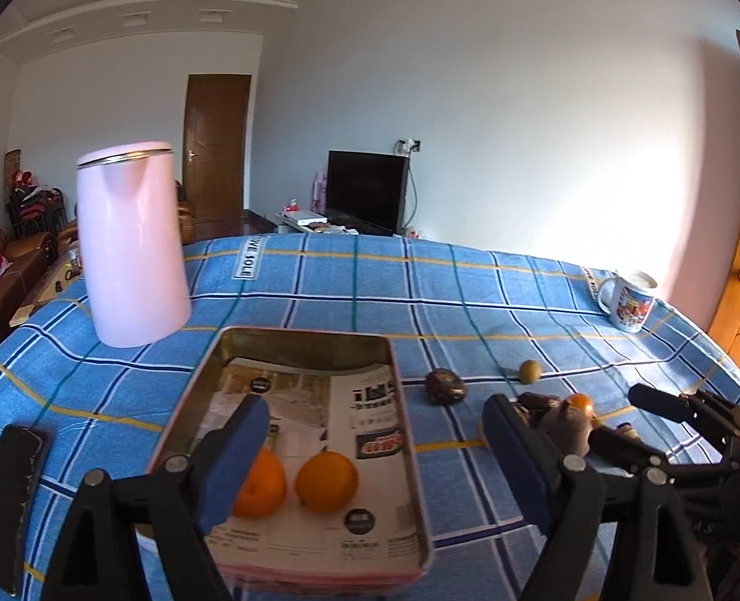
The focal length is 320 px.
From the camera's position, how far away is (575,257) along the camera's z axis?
45.02 inches

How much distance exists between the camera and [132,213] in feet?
0.801

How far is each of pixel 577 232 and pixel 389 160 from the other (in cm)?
104.3

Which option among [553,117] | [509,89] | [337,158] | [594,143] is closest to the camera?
[594,143]

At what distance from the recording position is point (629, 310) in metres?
0.426

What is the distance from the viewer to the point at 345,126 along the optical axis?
2160 millimetres

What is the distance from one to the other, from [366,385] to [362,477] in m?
0.091

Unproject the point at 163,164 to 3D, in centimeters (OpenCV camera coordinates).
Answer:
(-21.5, -14.4, 26.1)

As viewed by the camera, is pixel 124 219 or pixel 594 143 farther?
pixel 594 143

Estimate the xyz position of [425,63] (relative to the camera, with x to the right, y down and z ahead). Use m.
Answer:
(0.318, -1.391, 1.470)

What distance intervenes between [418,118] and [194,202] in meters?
3.336

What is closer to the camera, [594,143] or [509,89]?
[594,143]

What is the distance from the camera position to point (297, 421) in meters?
0.233

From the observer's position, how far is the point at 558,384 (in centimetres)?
30.1

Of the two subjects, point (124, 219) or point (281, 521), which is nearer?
point (281, 521)

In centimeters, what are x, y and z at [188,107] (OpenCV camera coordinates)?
(-231.4, -248.9, 305.3)

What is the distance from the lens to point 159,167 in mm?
255

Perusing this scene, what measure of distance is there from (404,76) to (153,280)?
1.960 meters

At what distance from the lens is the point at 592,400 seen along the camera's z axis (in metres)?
0.274

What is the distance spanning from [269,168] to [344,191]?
191.1 cm

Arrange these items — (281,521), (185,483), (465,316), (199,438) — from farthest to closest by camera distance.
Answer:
(465,316)
(199,438)
(281,521)
(185,483)

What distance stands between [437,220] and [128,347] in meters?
1.646

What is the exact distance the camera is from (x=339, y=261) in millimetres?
461
